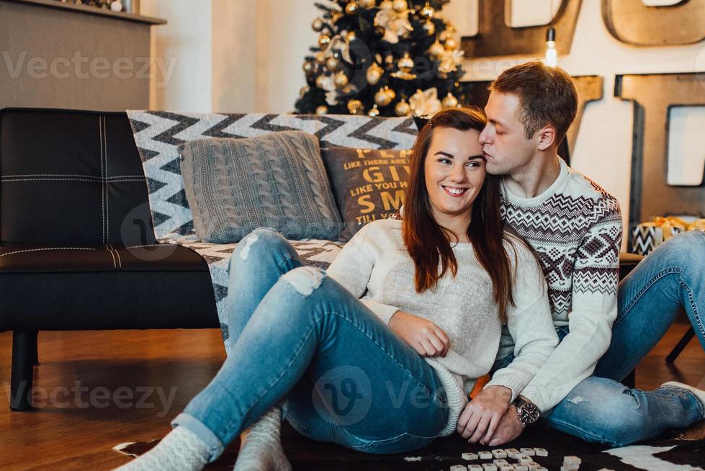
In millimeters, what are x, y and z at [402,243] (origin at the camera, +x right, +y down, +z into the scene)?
(99, 15, 1851)

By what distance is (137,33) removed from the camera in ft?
15.1

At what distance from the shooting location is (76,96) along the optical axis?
4311mm

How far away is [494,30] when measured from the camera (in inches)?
187

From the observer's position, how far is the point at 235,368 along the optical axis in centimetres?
151

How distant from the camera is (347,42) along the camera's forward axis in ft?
14.8

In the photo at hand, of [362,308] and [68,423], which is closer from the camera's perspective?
[362,308]

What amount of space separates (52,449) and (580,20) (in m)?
3.39

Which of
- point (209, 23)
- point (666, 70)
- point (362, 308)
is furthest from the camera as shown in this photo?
point (209, 23)

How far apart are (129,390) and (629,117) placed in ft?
9.22

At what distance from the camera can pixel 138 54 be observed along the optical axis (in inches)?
181

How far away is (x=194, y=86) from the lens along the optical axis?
5.05m

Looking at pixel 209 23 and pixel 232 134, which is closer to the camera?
pixel 232 134

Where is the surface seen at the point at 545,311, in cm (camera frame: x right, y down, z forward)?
(39, 15, 188)

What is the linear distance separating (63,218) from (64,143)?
259 mm

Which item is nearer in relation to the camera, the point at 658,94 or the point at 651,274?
the point at 651,274

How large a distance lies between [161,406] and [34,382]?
0.49 metres

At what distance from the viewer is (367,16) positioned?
448cm

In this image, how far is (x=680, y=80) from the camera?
4.21m

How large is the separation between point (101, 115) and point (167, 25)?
2168 millimetres

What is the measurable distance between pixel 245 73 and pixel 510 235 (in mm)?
3598

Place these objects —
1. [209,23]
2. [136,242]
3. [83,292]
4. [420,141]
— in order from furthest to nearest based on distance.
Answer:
[209,23] → [136,242] → [83,292] → [420,141]

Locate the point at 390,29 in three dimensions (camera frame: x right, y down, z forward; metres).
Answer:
(0.18, -0.97, 4.44)
